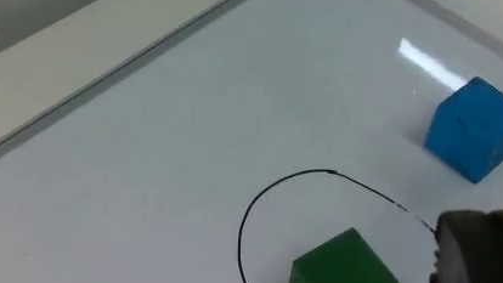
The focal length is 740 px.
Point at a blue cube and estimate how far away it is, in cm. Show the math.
Position in the image: (478, 125)
Opposite edges: (448, 165), (502, 93)
Size in the image = √((502 - 448)² + (165 - 93)²) = 90 px
Actual size ≈ 6.9 cm
Distance = focal length × actual size / size in the image = 740 × 6.9 / 90 = 56.7 cm
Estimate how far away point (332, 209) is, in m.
0.565
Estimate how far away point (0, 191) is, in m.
0.587
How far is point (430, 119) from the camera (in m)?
0.624
